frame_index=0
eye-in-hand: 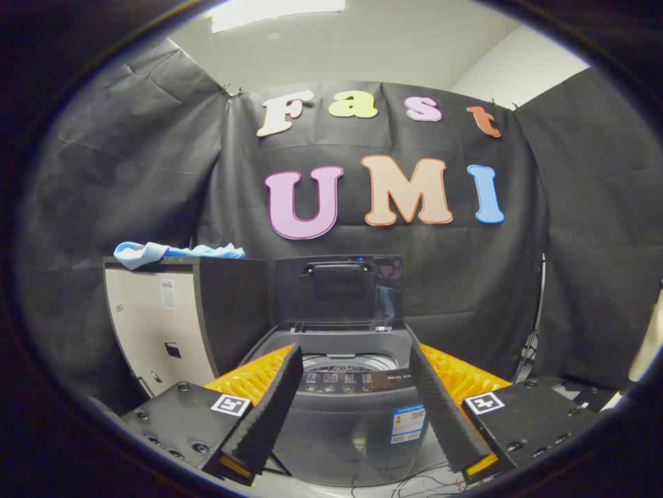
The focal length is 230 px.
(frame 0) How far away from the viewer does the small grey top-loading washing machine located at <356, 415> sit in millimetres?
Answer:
263
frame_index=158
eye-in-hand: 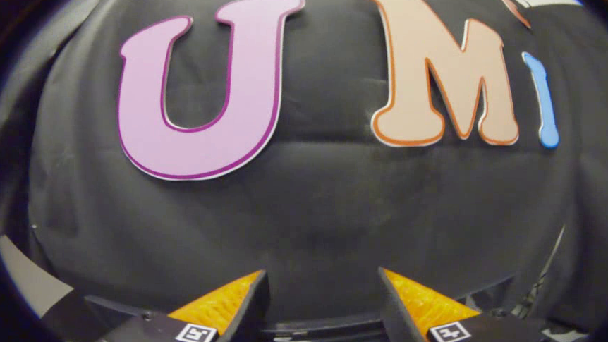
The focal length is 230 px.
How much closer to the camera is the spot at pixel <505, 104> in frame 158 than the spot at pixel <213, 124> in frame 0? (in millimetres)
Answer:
501
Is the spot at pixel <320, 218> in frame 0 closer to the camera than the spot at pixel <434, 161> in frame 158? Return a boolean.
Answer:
False
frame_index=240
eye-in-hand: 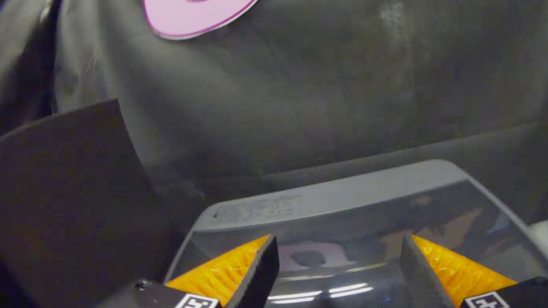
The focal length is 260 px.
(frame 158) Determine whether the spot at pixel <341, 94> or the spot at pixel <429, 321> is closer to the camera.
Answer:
spot at pixel <429, 321>
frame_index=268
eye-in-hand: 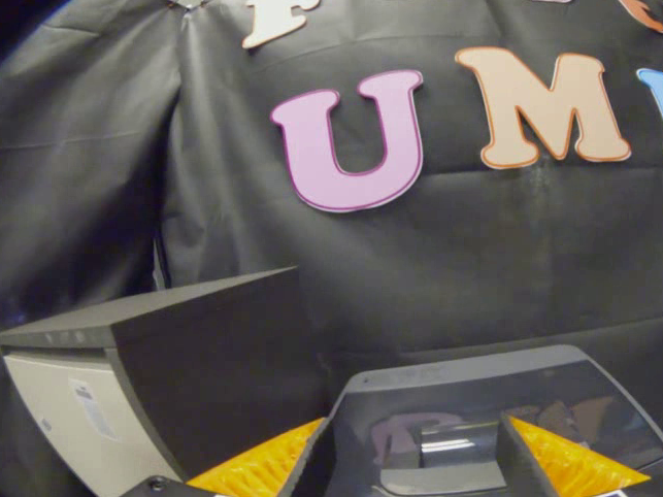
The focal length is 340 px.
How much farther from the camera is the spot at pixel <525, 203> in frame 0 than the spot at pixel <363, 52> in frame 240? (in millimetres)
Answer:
326
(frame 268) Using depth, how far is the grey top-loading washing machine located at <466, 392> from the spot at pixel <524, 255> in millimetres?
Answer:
306
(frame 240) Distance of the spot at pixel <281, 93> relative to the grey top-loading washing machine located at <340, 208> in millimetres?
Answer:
247
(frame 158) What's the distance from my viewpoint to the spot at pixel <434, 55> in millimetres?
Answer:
234
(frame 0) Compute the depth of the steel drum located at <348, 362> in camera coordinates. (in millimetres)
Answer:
500
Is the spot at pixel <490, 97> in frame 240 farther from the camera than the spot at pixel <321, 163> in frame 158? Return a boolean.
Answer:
True
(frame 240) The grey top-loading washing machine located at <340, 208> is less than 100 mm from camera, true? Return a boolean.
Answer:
False
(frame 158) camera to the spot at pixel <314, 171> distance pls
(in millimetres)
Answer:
274
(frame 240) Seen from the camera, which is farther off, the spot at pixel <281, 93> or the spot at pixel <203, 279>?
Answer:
spot at pixel <281, 93>
